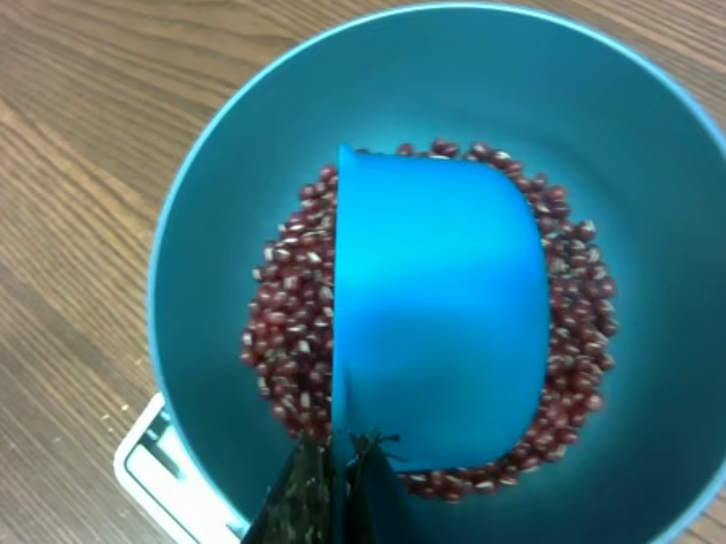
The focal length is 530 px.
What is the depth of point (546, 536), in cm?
14.6
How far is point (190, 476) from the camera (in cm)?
22.7
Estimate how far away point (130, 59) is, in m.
0.30
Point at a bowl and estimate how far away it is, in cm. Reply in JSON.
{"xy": [465, 72], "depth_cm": 17.8}
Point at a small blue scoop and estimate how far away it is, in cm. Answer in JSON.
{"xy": [440, 272], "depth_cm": 10.6}
